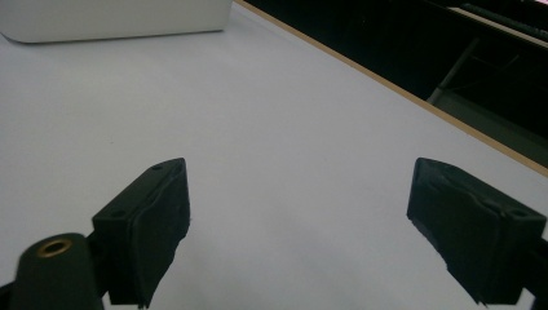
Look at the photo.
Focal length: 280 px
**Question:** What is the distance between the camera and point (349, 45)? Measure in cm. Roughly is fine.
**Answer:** 155

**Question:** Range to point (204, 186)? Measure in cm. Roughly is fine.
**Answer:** 19

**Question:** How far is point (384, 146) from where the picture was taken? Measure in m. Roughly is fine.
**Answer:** 0.30

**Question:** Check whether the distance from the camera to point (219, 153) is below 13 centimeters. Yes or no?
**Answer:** no

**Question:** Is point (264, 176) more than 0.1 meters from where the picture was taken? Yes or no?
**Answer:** yes

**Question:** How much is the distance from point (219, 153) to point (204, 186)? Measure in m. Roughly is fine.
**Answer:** 0.04

